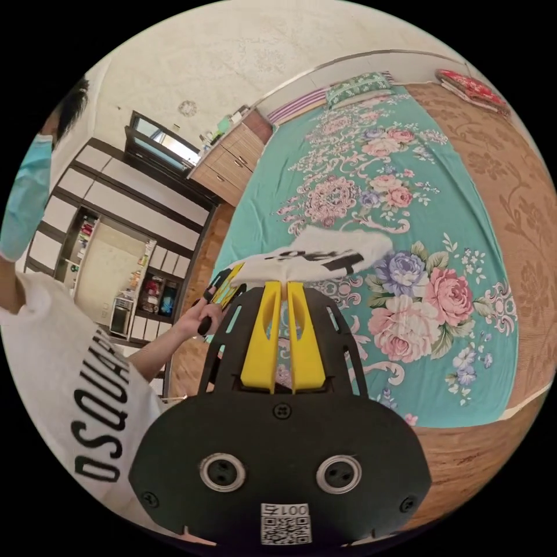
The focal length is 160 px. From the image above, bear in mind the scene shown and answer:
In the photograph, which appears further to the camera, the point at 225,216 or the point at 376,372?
the point at 225,216

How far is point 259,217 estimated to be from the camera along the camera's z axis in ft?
2.48

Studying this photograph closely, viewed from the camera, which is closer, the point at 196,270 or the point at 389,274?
the point at 389,274

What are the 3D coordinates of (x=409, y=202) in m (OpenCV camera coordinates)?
(0.375, -0.239, 0.343)

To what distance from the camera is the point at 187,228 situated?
2476 mm

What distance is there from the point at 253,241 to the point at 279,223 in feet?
0.49

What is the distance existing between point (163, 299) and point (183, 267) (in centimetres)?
63.1

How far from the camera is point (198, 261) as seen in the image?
2.51 m

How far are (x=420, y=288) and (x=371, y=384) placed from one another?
242mm

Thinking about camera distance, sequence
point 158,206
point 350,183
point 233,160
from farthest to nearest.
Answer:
1. point 158,206
2. point 233,160
3. point 350,183

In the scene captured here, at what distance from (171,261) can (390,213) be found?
9.422ft

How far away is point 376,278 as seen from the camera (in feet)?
1.19

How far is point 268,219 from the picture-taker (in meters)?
0.70

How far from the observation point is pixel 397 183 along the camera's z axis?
37.8 cm

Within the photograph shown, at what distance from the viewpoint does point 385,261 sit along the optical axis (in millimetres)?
358

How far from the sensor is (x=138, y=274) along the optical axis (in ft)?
6.78

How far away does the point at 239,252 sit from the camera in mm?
756

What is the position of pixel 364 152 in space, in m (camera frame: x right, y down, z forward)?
(0.353, -0.554, 0.489)

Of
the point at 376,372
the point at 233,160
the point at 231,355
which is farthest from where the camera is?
the point at 233,160

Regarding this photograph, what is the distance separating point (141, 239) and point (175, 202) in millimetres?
888

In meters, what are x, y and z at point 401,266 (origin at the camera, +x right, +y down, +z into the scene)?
(0.295, -0.046, 0.328)

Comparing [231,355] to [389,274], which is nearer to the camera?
[231,355]

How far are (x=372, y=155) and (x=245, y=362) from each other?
781mm
